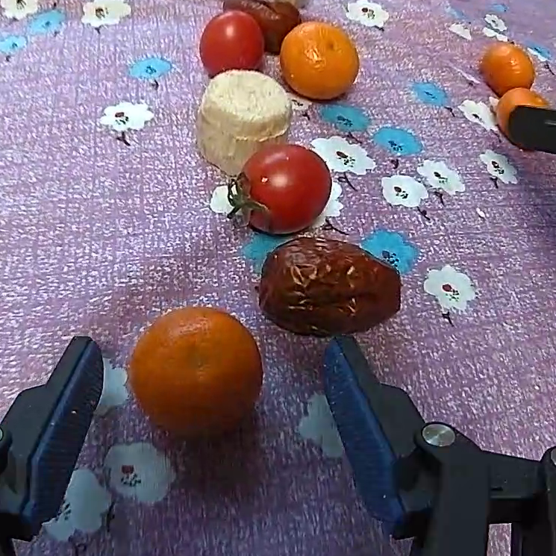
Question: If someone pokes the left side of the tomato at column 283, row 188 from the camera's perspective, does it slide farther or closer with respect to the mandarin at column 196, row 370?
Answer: Farther.

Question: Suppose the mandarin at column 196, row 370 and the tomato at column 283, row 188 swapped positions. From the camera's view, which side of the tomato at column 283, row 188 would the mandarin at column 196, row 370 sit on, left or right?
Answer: Right.

